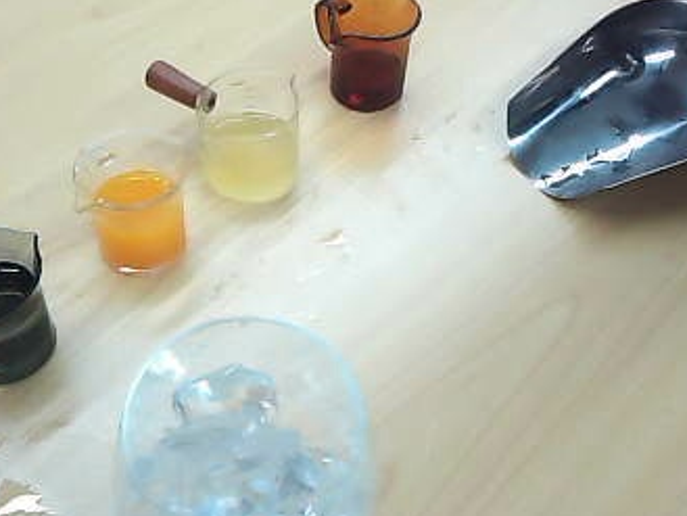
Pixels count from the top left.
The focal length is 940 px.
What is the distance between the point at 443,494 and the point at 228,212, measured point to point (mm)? 210
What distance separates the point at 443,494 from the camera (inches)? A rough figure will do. 18
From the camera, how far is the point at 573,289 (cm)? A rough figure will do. 54
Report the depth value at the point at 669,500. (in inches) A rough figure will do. 18
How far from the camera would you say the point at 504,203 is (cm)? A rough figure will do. 58
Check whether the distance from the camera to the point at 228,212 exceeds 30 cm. yes
